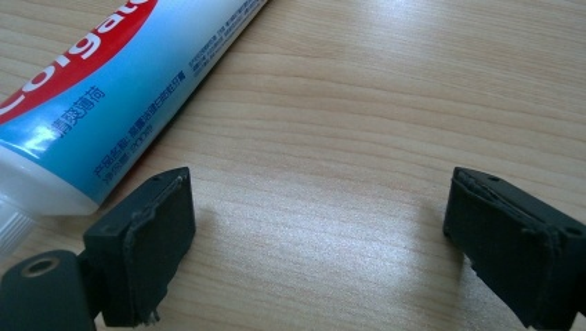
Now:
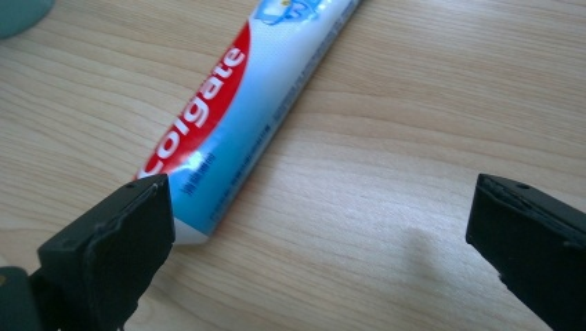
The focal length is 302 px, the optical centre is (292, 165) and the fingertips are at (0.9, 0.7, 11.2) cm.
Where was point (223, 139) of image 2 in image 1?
[116, 75]
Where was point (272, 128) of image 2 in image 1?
[189, 82]
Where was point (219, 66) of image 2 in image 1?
[123, 5]
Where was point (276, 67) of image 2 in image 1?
[193, 9]
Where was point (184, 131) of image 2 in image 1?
[64, 64]
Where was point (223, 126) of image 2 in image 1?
[118, 60]
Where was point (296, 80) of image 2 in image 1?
[219, 30]
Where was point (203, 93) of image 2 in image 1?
[98, 28]
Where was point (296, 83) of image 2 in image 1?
[219, 33]
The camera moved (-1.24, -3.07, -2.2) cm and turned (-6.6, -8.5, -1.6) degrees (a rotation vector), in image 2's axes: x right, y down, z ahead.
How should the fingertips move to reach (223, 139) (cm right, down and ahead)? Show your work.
Match in image 1: (116, 75)
Lens distortion: small
With the camera's turn undone = (116, 75) rotated by (6.6, 8.5, 1.6) degrees = (169, 39)
Parallax in y = 39 - 139 = -100 px
Pixels from centre = 39 - 165 = -126 px
Depth = (focal length * move down - pixels from centre * move ahead) / parallax = (302 * (-3.07) - (-126) * (-2.2)) / (-100) = (-927.14 - 277.2) / (-100) = -1204.34 / (-100) = 12.0 cm
Right of the camera = (x - centre x) * depth / focal length = (223 - 292) * 12.0 / 302 = -2.7 cm
Down from the camera = (y - centre y) * depth / focal length = (139 - 165) * 12.0 / 302 = -1.0 cm
Offset = (right, down, depth) - fingertips = (-2.7, -1.0, 12.0) - (0.9, 0.7, 11.2) = (-3.6, -1.7, 0.8) cm
If I closed now, would that point be between the fingertips? maybe
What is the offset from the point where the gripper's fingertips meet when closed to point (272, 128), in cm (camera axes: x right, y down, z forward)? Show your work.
Match in image 1: (189, 82)
Lens distortion: small
With the camera's turn undone = (189, 82) rotated by (6.6, 8.5, 1.6) degrees = (237, 45)
Parallax in y = 45 - 128 = -83 px
Pixels from centre = 45 - 165 = -120 px
Depth = (focal length * move down - pixels from centre * move ahead) / parallax = (302 * (-3.07) - (-120) * (-2.2)) / (-83) = (-927.14 - 264) / (-83) = -1191.14 / (-83) = 14.4 cm
Right of the camera = (x - centre x) * depth / focal length = (272 - 292) * 14.4 / 302 = -1.0 cm
Down from the camera = (y - centre y) * depth / focal length = (128 - 165) * 14.4 / 302 = -1.8 cm
Offset = (right, down, depth) - fingertips = (-1.0, -1.8, 14.4) - (0.9, 0.7, 11.2) = (-1.9, -2.5, 3.2) cm
If I closed now, would that point be between the fingertips? no
